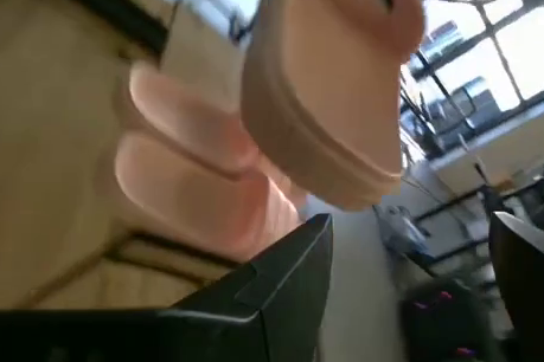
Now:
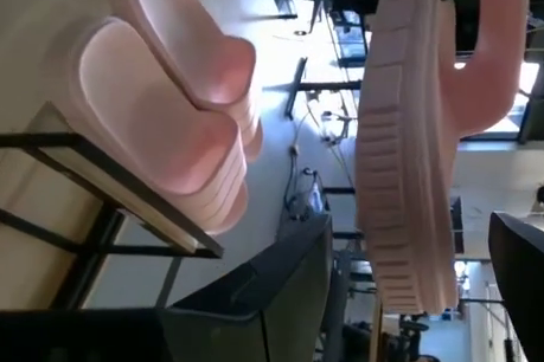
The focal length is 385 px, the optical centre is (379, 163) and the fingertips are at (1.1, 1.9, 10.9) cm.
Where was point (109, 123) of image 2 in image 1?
[156, 211]
